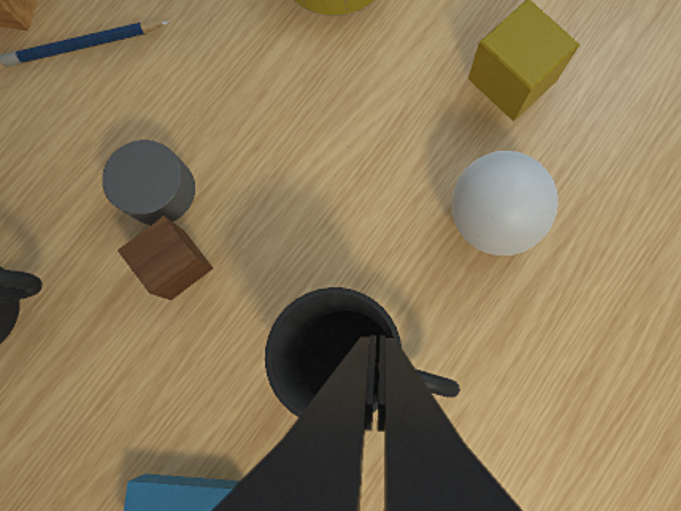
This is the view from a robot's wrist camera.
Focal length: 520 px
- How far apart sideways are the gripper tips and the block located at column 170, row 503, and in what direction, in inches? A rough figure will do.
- It's 5 in to the left.
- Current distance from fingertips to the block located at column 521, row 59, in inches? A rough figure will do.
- 10 in in a straight line.
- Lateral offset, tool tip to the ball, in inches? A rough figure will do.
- Just about 3 in to the right.
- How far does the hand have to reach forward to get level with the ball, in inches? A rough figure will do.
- Still 6 in.
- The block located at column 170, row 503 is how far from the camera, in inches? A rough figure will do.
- Depth: 12 in.
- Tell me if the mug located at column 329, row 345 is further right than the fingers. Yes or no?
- no
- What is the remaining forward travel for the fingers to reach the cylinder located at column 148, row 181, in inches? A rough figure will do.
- Around 8 in forward.
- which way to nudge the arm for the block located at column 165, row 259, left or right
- My answer: left.
